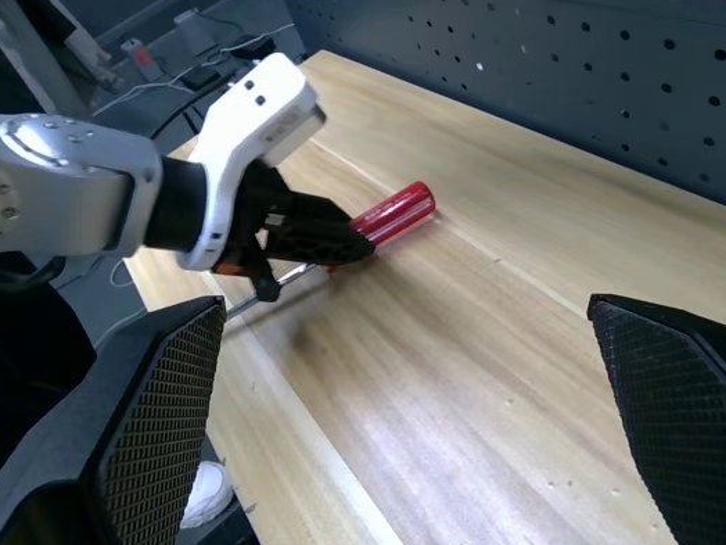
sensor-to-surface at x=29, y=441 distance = 6.0 centimetres
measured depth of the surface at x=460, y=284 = 31.5 centimetres
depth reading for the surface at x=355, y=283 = 34.5 centimetres
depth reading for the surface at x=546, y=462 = 23.7 centimetres
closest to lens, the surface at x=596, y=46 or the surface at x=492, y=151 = the surface at x=596, y=46
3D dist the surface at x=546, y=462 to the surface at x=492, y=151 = 22.0 centimetres
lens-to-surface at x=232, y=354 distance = 34.4 centimetres
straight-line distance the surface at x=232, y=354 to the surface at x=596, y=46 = 27.5 centimetres
